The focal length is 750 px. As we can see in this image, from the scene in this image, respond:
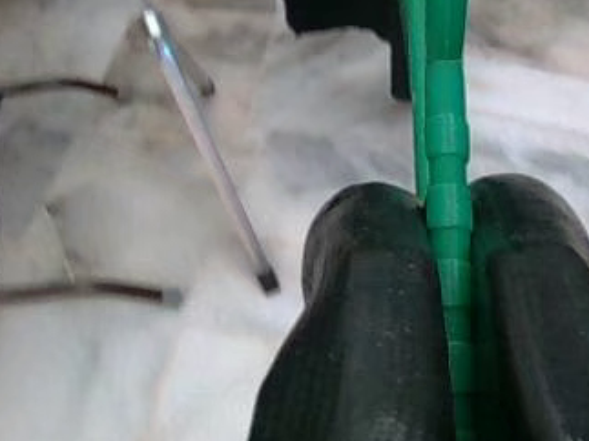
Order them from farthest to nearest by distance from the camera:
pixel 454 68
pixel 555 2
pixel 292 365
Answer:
1. pixel 555 2
2. pixel 454 68
3. pixel 292 365

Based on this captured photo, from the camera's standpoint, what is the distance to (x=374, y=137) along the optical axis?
1.121 m

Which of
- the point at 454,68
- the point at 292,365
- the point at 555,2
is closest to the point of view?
the point at 292,365

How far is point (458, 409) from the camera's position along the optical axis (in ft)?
0.241

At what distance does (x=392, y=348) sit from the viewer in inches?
2.43

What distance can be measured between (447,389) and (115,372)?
0.963 metres

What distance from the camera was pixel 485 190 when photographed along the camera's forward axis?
3.35 inches

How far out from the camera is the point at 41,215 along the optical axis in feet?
3.866

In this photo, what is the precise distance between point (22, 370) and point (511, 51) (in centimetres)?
86.0

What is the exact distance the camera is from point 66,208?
3.863 ft

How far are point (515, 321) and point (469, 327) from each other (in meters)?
0.012

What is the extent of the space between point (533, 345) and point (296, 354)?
0.021 metres

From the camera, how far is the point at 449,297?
79mm

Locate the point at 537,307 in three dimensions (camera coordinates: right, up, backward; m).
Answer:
(0.022, -0.008, -0.064)

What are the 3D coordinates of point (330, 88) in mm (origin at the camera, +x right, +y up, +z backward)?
(62, 219, -1210)

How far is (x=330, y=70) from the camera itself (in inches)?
48.80

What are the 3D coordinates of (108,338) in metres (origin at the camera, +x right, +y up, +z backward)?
(-0.238, -0.152, -1.013)

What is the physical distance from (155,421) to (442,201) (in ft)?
2.942

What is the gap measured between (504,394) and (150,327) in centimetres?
97.5

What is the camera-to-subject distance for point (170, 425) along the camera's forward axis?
3.025 ft

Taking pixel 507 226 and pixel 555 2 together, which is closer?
pixel 507 226
